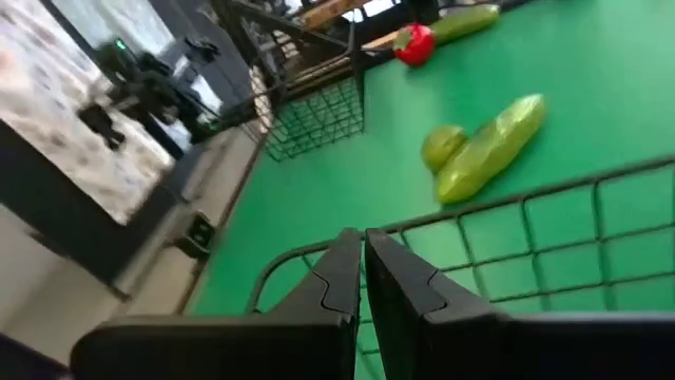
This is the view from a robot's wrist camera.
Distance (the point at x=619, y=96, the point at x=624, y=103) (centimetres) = 1.4
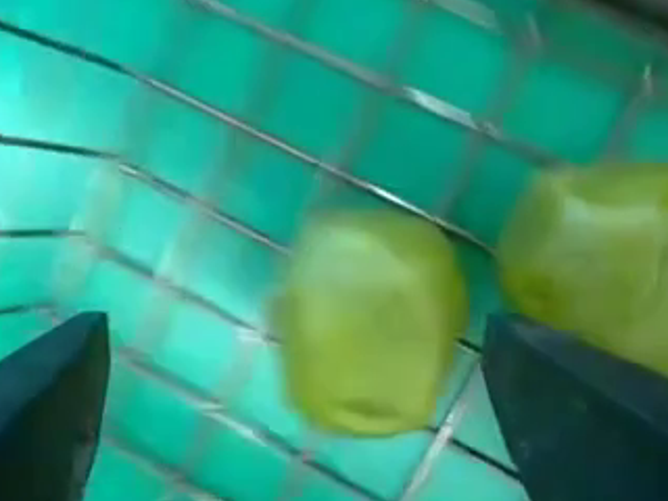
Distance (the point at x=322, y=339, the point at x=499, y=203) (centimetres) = 6.3
